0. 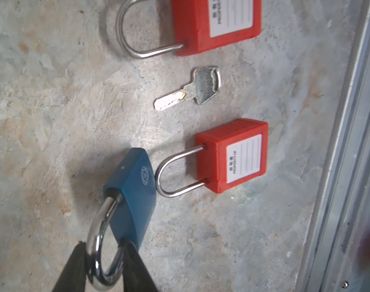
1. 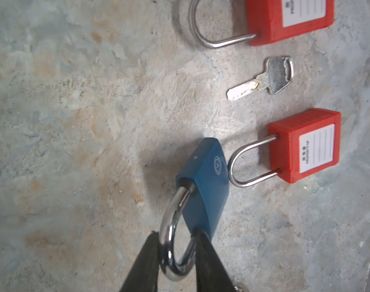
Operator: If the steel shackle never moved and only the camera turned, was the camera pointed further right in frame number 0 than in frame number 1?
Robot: yes
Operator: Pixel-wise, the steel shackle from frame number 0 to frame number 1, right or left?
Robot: right
